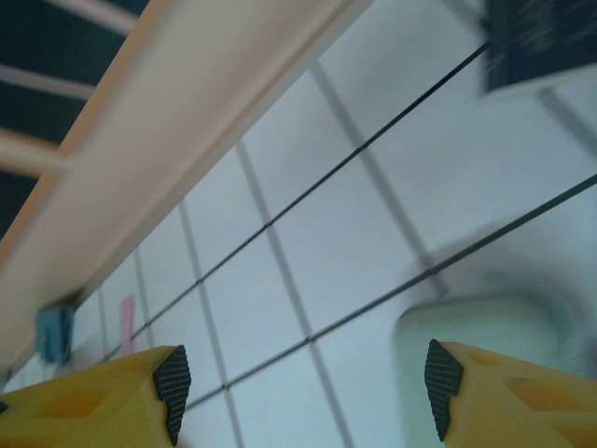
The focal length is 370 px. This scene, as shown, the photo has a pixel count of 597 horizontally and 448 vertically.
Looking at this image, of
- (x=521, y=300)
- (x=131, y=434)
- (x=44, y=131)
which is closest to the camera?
(x=131, y=434)

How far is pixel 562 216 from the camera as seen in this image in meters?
0.181

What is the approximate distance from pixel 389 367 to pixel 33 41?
332 mm

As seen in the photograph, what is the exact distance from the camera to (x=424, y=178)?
230 millimetres

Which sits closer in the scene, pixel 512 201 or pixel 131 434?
pixel 131 434

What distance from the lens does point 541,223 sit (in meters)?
0.186

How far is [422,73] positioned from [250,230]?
0.593ft

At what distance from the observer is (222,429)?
11.97 inches

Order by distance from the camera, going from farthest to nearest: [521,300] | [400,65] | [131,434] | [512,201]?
[400,65], [512,201], [521,300], [131,434]

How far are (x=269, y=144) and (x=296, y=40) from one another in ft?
0.302

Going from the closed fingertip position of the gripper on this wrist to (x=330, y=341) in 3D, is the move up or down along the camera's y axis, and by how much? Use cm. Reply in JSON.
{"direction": "down", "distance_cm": 4.3}

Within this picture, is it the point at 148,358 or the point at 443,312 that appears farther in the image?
the point at 443,312

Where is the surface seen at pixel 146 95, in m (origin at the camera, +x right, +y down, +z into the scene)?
(-0.133, -0.116, 0.322)

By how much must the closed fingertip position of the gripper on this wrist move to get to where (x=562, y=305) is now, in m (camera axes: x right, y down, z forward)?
(0.124, 0.003, 0.081)

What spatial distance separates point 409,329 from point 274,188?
0.558 ft

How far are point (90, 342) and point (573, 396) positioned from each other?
546mm

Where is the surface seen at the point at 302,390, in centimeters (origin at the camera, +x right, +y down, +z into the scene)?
(0.3, 11.5, 26.1)

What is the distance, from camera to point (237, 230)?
334mm

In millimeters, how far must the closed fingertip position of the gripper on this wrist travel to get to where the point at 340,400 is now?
169

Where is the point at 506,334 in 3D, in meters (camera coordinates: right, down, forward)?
(0.089, 0.045, 0.156)

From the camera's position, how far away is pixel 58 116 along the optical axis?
0.316m

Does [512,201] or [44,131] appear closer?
[512,201]

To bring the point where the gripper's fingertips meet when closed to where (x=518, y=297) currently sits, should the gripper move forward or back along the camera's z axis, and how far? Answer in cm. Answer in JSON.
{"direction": "forward", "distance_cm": 6.7}

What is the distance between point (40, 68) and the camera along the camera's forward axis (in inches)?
11.01

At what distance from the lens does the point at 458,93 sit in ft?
0.738

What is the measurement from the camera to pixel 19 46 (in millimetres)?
262
